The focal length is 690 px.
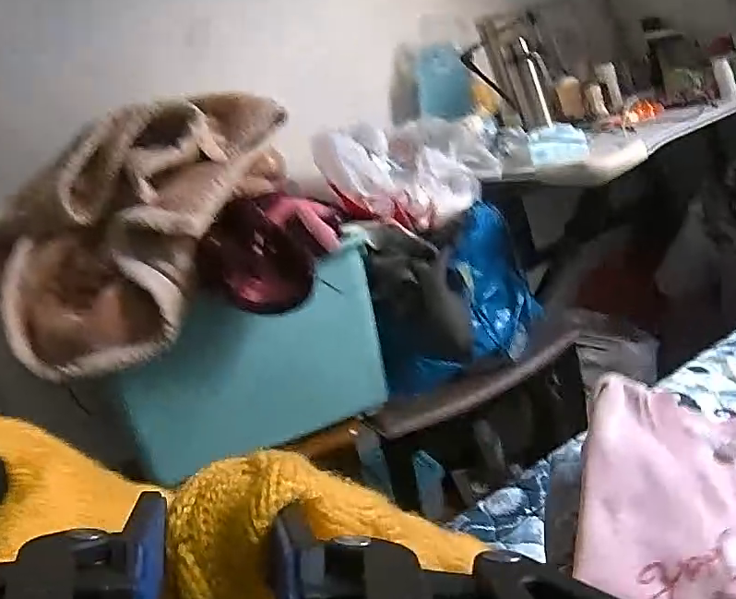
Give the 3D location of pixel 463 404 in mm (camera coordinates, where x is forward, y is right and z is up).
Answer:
(1128, 162, -171)

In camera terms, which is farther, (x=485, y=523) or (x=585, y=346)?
(x=585, y=346)

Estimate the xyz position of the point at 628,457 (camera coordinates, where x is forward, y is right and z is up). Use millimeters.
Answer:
(364, 152, -85)

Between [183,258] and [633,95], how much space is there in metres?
1.27

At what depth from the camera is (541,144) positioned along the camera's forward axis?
124.1cm

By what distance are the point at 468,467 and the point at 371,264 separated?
67.7 centimetres

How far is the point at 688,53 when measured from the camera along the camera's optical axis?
168.6 centimetres

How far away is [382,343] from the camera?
3.837 ft

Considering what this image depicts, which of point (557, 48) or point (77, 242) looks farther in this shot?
point (557, 48)

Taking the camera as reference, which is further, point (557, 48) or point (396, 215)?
point (557, 48)

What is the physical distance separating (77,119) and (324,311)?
70.0 cm

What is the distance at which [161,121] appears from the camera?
42.49 inches

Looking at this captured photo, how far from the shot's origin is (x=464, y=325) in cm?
111.4

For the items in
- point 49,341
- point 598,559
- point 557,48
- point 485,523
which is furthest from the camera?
point 557,48

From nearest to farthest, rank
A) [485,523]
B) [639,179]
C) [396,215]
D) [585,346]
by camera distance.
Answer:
[485,523]
[396,215]
[585,346]
[639,179]

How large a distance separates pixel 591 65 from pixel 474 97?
0.54 meters

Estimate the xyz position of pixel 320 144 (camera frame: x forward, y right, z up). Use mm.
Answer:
(1251, -82, 287)

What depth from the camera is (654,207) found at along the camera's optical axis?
6.442 feet

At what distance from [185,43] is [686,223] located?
1.28 m

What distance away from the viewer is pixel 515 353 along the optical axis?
3.994 ft

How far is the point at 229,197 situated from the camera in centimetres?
100.4

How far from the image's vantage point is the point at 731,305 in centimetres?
148.0

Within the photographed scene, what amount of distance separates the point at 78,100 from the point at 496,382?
3.275 feet
